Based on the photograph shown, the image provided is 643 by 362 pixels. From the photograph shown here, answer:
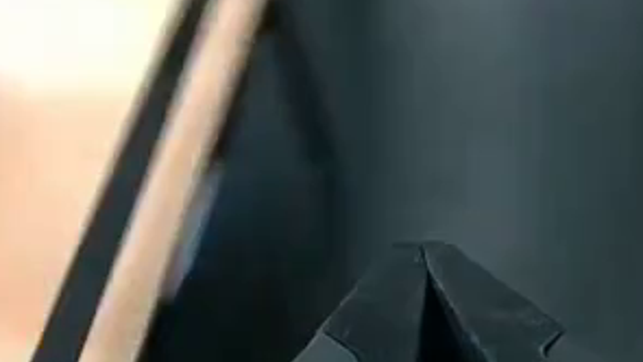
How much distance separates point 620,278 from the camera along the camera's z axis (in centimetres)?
33.2

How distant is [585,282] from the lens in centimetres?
33.4

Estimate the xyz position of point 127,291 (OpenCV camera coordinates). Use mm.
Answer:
(-55, 31, 208)

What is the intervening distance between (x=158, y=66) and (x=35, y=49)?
5.2cm

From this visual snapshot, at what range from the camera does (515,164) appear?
14.67 inches

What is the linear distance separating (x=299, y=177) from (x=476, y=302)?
31.1 centimetres

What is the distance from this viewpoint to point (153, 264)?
0.209 meters

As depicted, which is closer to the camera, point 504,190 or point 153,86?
point 153,86

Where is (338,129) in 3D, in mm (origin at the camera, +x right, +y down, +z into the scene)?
(10, -29, 403)

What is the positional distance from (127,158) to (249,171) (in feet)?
0.560

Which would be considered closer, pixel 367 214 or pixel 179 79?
pixel 179 79

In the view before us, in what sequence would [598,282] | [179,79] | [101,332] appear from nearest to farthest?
[101,332] < [179,79] < [598,282]

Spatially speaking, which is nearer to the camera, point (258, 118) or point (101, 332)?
point (101, 332)

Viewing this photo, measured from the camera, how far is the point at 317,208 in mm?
379

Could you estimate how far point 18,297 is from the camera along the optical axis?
217 mm

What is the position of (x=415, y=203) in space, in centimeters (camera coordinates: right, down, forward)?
(5.0, 1.2, 37.1)

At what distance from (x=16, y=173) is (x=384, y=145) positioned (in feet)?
0.678

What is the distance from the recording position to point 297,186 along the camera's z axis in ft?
1.274

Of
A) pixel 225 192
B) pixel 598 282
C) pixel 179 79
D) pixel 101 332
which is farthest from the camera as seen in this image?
pixel 225 192

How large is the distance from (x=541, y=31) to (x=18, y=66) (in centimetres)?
29.1

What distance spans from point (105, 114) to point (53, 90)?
2.6cm

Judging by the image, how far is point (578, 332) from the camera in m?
0.323

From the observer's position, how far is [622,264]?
335 mm
